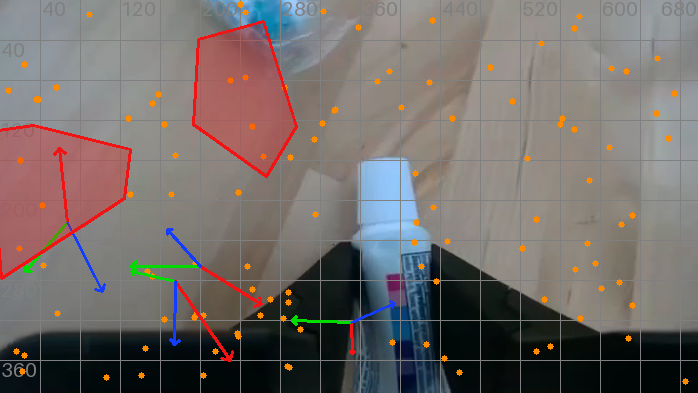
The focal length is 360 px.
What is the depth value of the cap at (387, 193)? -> roughly 97 mm
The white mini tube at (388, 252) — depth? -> roughly 90 mm
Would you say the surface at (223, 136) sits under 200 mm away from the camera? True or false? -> true
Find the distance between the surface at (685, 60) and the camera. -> roughly 184 mm
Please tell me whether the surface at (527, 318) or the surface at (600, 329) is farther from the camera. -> the surface at (600, 329)
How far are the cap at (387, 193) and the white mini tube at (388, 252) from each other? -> roughly 16 mm
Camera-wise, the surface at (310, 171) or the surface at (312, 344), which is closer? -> the surface at (312, 344)
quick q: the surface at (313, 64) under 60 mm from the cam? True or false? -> false
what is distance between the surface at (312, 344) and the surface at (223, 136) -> roughly 72 mm
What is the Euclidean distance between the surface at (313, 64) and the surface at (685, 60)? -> roughly 200 mm
